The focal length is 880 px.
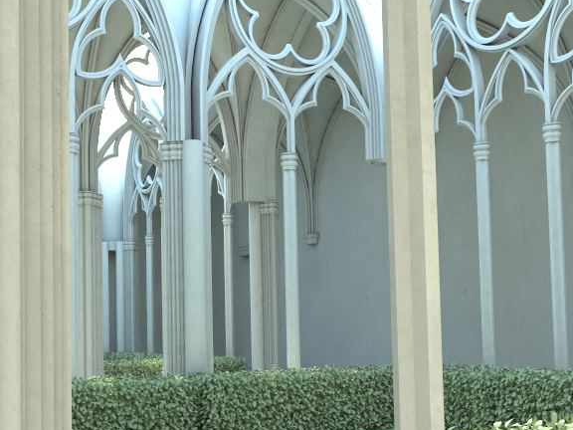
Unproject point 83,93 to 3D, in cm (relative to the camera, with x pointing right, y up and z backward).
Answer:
(-372, 222, -1610)

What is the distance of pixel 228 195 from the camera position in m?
17.8

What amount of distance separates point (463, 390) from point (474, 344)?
25.0ft

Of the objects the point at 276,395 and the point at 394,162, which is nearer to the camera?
the point at 394,162

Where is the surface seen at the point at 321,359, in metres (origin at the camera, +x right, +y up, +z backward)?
(0.95, -3.88, -23.55)

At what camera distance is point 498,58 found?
18.5 metres

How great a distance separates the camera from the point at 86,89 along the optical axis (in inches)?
632

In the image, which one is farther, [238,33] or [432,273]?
[238,33]

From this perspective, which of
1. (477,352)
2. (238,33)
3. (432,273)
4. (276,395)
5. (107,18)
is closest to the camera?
(432,273)

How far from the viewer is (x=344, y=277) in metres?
22.8

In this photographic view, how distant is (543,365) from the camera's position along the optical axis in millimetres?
17014

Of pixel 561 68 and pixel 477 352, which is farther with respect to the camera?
pixel 477 352

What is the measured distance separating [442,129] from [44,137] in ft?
58.8

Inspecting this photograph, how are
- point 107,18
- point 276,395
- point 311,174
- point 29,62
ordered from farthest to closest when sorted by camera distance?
1. point 311,174
2. point 107,18
3. point 276,395
4. point 29,62

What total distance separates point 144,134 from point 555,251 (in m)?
8.49

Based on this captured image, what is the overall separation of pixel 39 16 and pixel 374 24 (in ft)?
42.2

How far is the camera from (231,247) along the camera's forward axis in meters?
19.4

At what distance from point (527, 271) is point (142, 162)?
11.9 metres

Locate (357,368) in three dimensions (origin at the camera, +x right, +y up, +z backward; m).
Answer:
(0.98, -2.12, -12.14)

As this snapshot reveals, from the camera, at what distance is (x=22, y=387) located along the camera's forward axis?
7.67ft

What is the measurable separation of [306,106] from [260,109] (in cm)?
460

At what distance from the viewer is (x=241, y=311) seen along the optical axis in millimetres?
27611

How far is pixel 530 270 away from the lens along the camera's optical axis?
1745cm
